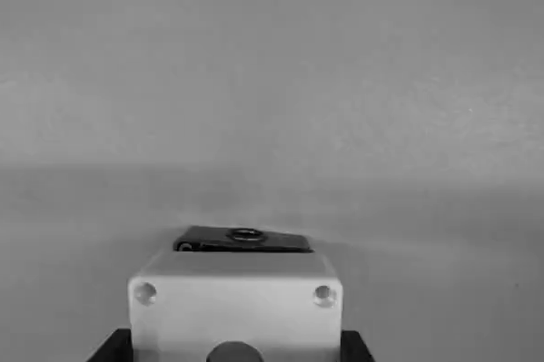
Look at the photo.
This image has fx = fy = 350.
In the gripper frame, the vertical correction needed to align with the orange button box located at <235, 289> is 30mm up.
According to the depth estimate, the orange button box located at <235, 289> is 126mm from the camera.
